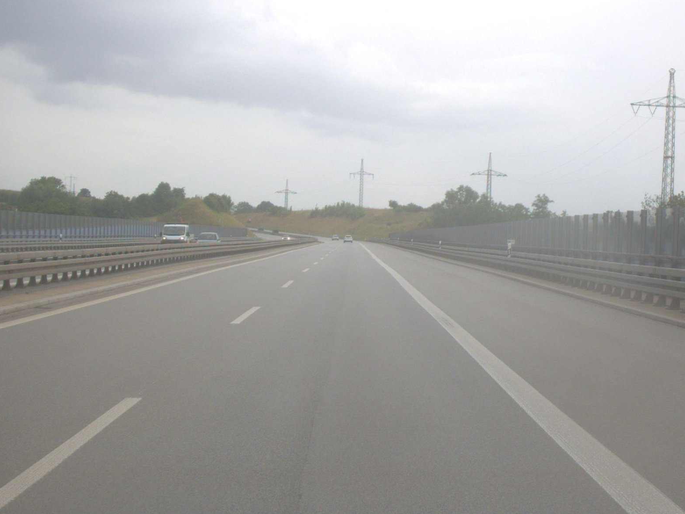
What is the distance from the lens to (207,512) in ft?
26.6

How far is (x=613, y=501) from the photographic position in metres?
8.55

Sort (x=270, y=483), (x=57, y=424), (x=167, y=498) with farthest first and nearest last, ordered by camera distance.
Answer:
(x=57, y=424) → (x=270, y=483) → (x=167, y=498)

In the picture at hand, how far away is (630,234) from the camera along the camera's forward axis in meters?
43.7

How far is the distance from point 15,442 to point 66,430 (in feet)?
2.38

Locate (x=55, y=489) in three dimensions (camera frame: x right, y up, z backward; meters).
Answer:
(-1.66, -1.34, -8.77)

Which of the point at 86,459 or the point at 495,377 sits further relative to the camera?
the point at 495,377

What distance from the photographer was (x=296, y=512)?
8.20m

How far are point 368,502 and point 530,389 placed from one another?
6.32 m

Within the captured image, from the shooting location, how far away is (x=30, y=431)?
11.3m

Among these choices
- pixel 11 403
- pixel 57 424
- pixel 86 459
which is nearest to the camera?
pixel 86 459

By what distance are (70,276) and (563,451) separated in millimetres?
28850

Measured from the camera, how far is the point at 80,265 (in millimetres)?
37680

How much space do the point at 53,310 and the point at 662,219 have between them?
1830cm

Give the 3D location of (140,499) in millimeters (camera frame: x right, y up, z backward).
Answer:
(-1139, -1358, -8526)

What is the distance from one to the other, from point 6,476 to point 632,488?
380 centimetres

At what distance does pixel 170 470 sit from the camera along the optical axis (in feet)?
31.2

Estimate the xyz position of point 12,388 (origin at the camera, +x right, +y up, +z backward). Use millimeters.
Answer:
(-3128, -1233, -14327)

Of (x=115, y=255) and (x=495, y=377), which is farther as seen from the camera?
(x=115, y=255)

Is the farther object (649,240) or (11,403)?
(649,240)

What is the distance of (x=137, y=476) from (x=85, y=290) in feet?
83.8

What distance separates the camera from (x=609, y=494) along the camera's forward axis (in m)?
8.77

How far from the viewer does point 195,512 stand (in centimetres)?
814
